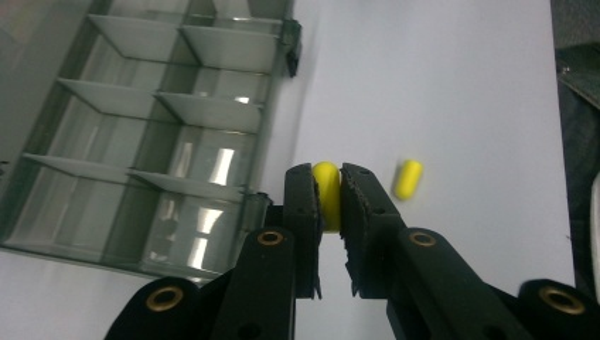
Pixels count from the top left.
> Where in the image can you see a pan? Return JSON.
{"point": null}
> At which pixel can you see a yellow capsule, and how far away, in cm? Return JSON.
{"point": [326, 194], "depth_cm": 9}
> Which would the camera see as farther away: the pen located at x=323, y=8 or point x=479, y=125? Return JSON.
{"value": null}
